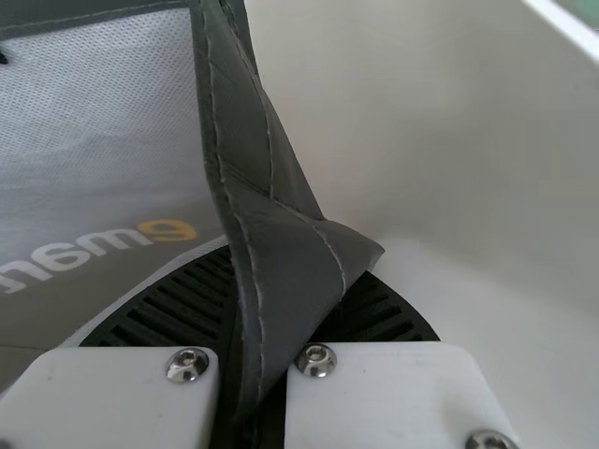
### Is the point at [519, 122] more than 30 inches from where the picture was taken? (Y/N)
N.

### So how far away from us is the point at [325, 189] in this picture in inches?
~12.9 inches.

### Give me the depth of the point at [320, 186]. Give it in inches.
~12.9 inches.

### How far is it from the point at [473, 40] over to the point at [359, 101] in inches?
~4.4 inches.

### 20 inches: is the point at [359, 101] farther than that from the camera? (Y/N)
N.

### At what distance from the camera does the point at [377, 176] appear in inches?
~12.1 inches.

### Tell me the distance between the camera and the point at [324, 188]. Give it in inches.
~13.0 inches.

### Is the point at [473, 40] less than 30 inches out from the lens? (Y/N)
Y.

